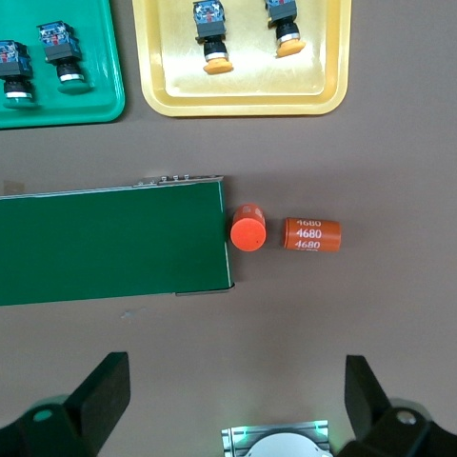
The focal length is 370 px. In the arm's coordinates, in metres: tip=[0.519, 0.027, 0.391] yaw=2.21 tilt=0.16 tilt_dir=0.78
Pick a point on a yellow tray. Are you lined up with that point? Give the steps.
Yellow tray: pixel (304, 83)
Going straight down, the gripper lands at: (248, 198)
Error right in the picture ≈ 0.078 m
Error up in the picture ≈ 0.159 m
Picture right, in the arm's axes = (cos(yaw), sin(yaw)) = (cos(2.21), sin(2.21)) = (-0.597, 0.803)
Picture up, in the arm's axes = (-sin(yaw), cos(yaw)) = (-0.803, -0.597)
Move = error right × picture right + error up × picture up = 0.078 × (-0.597, 0.803) + 0.159 × (-0.803, -0.597) = (-0.174, -0.032) m
Goal = tip + move = (0.519, 0.027) + (-0.174, -0.032) = (0.345, -0.005) m
Length of the move = √((-0.174)² + (-0.032)²) = 0.177 m
Lined up (within 0.02 m)? 0.177 ≥ 0.02, so no
